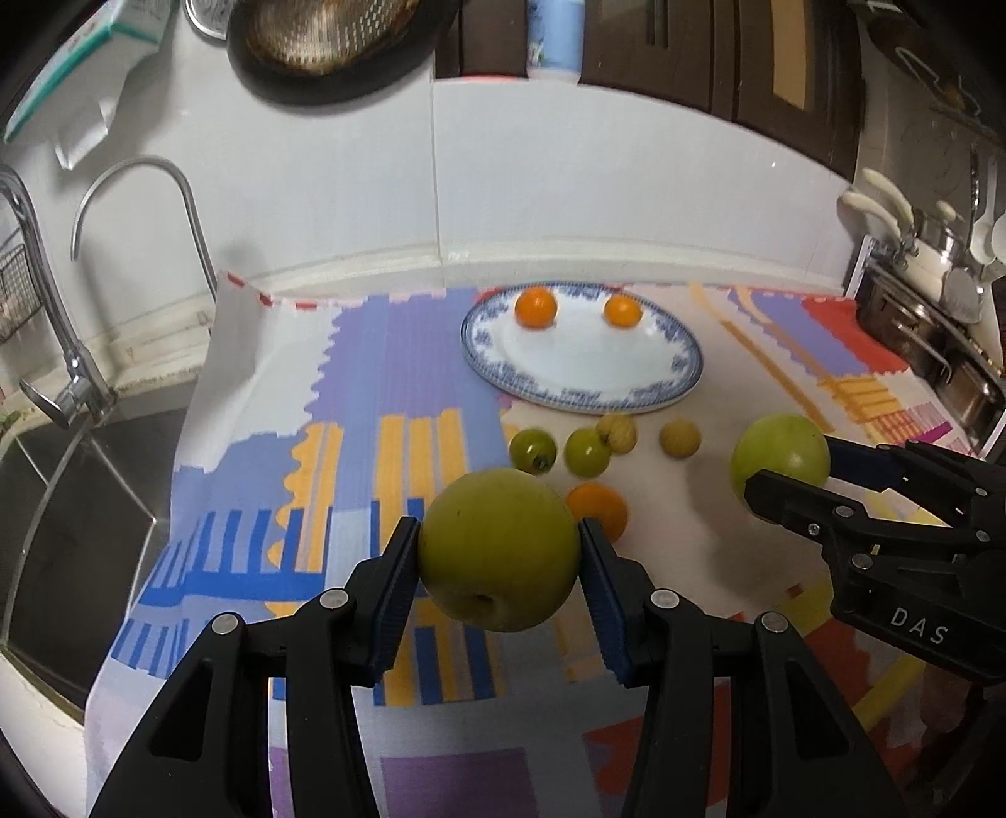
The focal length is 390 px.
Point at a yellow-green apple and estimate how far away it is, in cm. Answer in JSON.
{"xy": [499, 547], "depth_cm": 9.1}
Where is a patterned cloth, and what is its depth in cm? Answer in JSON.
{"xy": [251, 477], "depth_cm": 22.7}
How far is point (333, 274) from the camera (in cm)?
37.2
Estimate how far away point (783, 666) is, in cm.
4.7
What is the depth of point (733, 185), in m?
0.357
